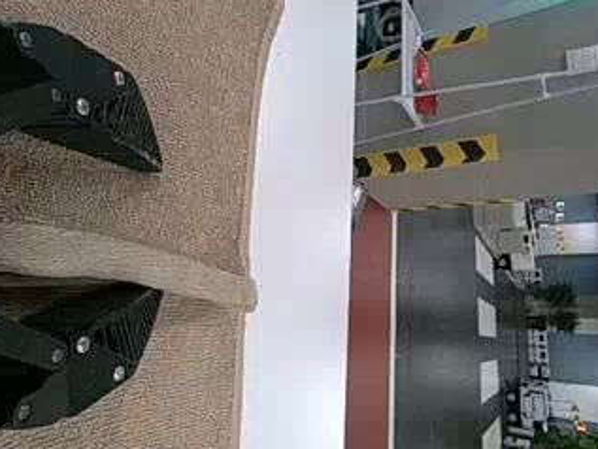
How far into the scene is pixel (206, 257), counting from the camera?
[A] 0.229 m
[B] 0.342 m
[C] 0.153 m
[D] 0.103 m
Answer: [A] 0.229 m
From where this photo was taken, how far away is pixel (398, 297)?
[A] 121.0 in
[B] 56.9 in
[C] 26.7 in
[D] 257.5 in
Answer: [A] 121.0 in
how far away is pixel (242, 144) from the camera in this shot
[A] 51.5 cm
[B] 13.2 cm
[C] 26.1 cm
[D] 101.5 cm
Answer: [C] 26.1 cm
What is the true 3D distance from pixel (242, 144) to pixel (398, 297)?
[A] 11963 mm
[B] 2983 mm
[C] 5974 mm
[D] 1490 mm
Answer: [B] 2983 mm
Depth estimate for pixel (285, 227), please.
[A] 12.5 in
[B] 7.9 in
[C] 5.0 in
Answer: [A] 12.5 in
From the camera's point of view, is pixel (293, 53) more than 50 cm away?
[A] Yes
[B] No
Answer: [B] No
